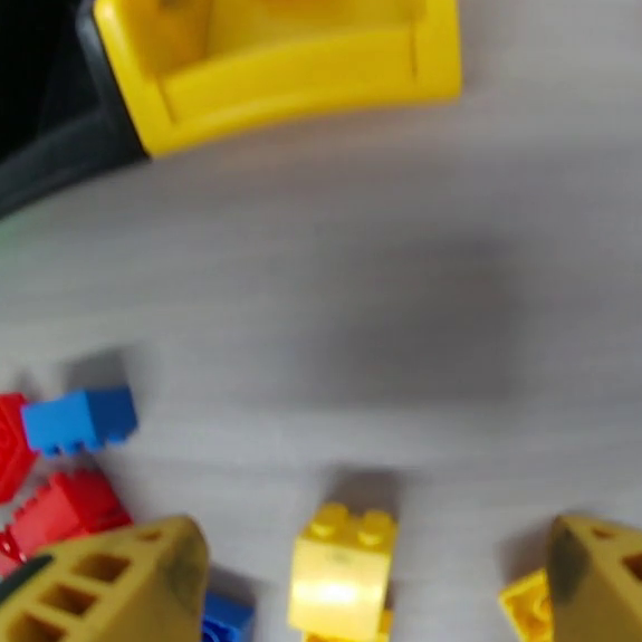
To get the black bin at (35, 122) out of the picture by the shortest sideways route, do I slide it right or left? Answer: Left
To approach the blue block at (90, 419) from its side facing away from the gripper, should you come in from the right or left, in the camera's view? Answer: Left
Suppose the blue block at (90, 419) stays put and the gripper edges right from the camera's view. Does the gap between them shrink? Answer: No
